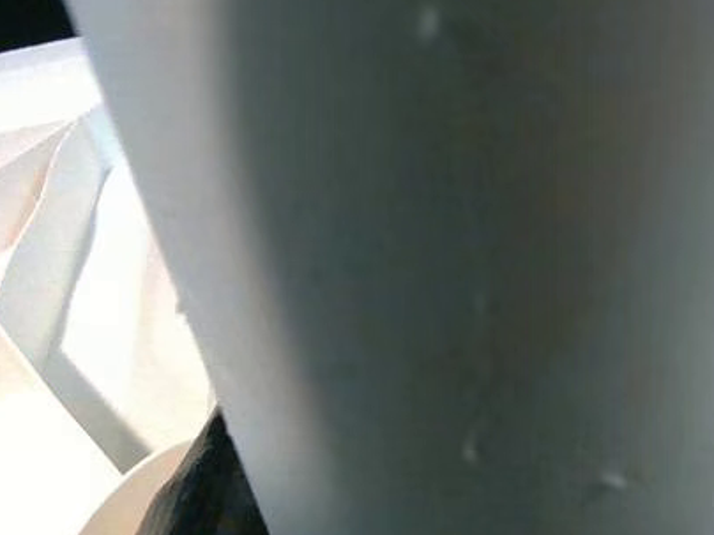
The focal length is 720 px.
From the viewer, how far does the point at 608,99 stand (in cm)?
4.4

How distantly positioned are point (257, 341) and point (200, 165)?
0.048 feet

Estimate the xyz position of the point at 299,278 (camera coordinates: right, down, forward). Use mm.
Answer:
(-4, 1, 51)

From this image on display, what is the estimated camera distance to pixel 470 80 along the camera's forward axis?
0.139ft

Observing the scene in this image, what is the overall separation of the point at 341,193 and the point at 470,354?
0.59 inches

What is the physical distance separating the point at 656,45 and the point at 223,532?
0.050 metres

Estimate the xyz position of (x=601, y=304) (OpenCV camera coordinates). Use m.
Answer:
(0.018, 0.003, 0.051)

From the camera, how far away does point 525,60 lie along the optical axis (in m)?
0.042

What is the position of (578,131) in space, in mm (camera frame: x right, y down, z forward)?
(14, -9, 44)

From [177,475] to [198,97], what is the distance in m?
0.041

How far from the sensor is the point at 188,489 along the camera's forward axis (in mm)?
65

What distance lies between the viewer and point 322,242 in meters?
0.049

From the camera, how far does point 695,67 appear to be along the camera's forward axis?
0.045 metres

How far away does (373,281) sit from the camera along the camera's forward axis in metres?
0.049

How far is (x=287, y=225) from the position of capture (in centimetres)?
4.9

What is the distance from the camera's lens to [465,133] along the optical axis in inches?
1.73
